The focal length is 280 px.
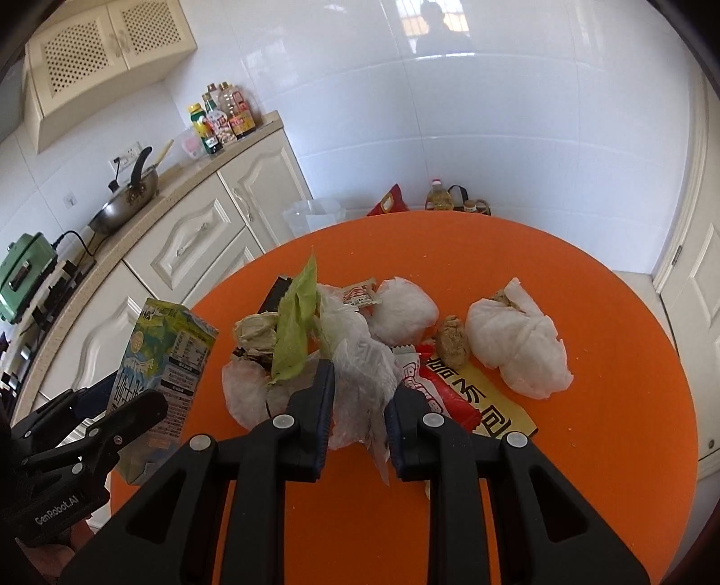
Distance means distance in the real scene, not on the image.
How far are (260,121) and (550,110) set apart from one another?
44.74 inches

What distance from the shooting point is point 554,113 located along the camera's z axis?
1.970 feet

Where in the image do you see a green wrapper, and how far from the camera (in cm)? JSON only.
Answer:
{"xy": [295, 333], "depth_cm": 13.8}

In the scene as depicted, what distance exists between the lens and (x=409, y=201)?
3.662ft

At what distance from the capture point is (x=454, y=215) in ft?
0.988

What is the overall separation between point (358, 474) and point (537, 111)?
42.65 inches

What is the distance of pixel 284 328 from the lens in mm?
140

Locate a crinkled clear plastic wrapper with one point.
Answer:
(365,387)

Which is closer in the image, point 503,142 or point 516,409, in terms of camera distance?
point 516,409

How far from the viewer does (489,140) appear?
2.602 ft

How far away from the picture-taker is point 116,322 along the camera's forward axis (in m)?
0.507

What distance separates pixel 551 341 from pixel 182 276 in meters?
0.844

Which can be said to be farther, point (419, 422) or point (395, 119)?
point (395, 119)

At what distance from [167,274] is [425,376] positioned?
2.493ft

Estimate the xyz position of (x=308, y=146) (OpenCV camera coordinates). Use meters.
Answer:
(-0.190, -0.643, 1.052)

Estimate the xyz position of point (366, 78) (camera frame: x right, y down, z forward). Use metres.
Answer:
(0.048, -0.774, 0.761)

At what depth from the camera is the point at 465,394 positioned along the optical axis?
153 millimetres

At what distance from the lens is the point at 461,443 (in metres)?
0.065

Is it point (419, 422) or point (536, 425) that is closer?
point (419, 422)
